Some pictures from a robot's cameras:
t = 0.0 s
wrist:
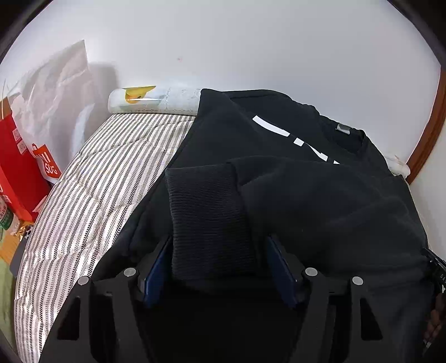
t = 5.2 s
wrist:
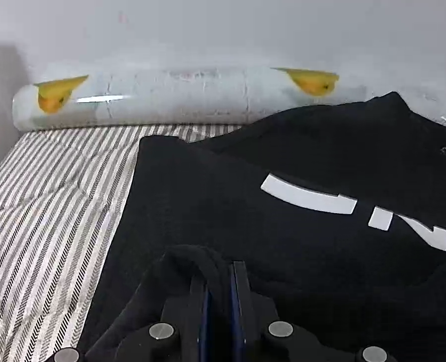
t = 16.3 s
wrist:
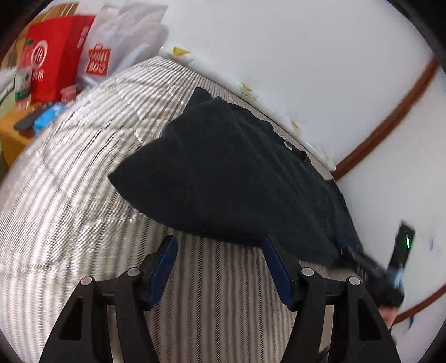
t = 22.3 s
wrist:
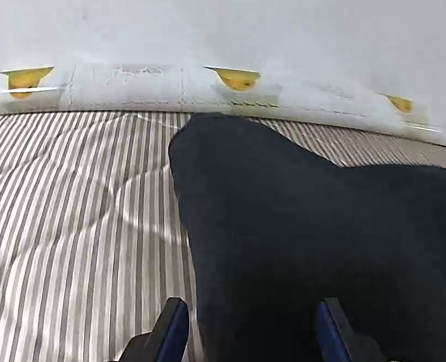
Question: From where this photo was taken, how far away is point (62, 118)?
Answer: Maybe 13.0 inches.

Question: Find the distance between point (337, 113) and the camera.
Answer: About 15.4 inches.

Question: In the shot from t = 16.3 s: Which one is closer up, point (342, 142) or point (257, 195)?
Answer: Point (257, 195) is closer.

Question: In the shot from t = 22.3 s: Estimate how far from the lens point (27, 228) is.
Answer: I'd say 8.3 inches.

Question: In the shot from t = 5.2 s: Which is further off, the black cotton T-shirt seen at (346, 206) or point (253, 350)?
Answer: the black cotton T-shirt seen at (346, 206)

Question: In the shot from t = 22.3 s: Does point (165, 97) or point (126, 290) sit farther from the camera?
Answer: Point (165, 97) is further.

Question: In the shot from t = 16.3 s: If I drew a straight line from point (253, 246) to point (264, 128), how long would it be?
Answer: Somewhere around 11.7 inches.

